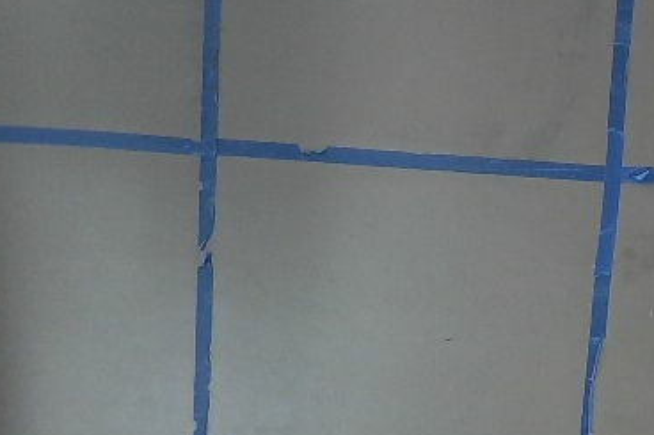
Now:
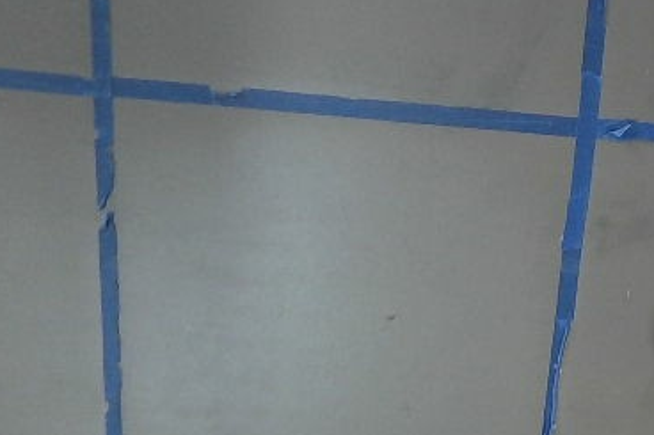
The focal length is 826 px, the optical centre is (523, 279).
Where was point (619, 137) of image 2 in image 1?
[640, 181]
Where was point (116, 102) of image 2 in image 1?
[219, 159]
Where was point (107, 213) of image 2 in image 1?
[206, 254]
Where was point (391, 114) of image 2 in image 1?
[450, 165]
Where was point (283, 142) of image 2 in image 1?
[359, 191]
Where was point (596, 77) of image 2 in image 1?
[619, 132]
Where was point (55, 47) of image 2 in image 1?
[171, 115]
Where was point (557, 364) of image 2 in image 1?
[591, 377]
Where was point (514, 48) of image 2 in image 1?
[552, 110]
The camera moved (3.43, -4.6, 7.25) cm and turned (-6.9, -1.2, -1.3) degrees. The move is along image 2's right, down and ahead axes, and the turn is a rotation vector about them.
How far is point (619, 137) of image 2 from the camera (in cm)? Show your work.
Match in image 1: (640, 181)
Lens distortion: small
Corrected for the turn = (640, 181) rotated by (6.9, 1.2, 1.3) degrees = (664, 81)
Disparity in y = 81 − 137 = -56 px
Pixels from centre = 81 − 279 = -198 px
Depth = (focal length × move down − pixels from centre × move ahead) / disparity = (826 × (-4.6) − (-198) × 7.25) / (-56) = (-3799.6 − (-1435.5)) / (-56) = -2364.1 / (-56) = 42.2 cm
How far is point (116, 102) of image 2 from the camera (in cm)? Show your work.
Match in image 1: (219, 159)
Lens distortion: small
Corrected for the turn = (219, 159) rotated by (6.9, 1.2, 1.3) degrees = (235, 50)
Disparity in x = 235 − 116 = 119 px
Pixels from centre = 235 − 523 = -288 px
Depth = (focal length × move right − pixels from centre × move ahead) / disparity = (826 × 3.43 − (-288) × 7.25) / 119 = (2833.18 − (-2088)) / 119 = 4921.18 / 119 = 41.4 cm
